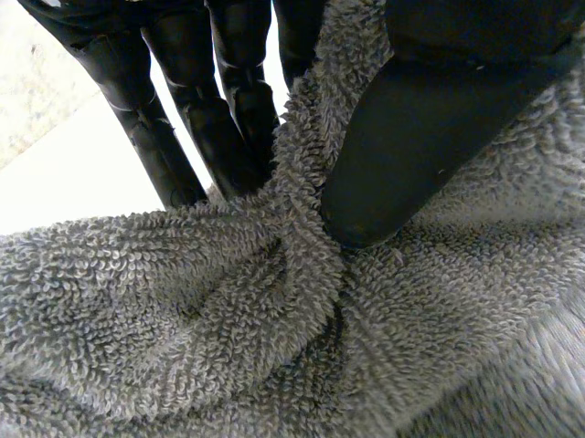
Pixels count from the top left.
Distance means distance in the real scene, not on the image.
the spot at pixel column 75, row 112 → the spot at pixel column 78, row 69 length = 2.8 inches
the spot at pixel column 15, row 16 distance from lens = 20.6 inches
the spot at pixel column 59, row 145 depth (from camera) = 19.7 inches
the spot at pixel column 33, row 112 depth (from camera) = 22.5 inches
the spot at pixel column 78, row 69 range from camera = 23.2 inches
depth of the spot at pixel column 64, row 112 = 23.5 inches
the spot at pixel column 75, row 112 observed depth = 23.6 inches
